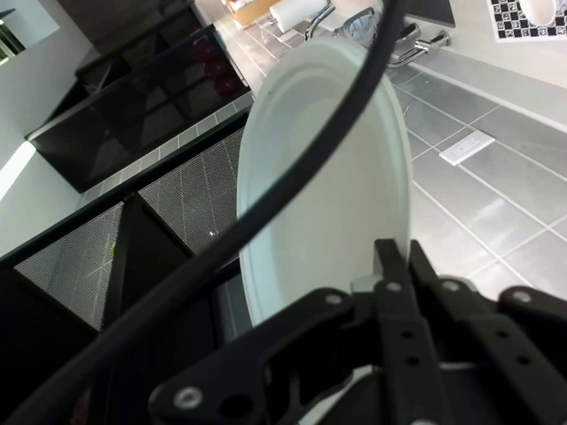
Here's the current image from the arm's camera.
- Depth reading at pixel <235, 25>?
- ~122.5 in
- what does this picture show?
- it's a tilted view of a black gripper holding a pale plate in what looks like a kitchen with grey tiles and dark cabinets.
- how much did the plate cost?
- i can't tell its price from a photo.
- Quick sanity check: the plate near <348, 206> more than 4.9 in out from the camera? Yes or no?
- Yes
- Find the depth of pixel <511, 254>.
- ~28.9 in
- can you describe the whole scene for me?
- a black gripper is holding a pale round plate by its edge, with a dark cable crossing in front of the view. behind it there's a wall of grey tiles with a white outlet or switch plate, a metal faucet, and a roll of white paper. on the other side are black cabinets or shelves, some with mesh-like panels, and the whole view is tilted.
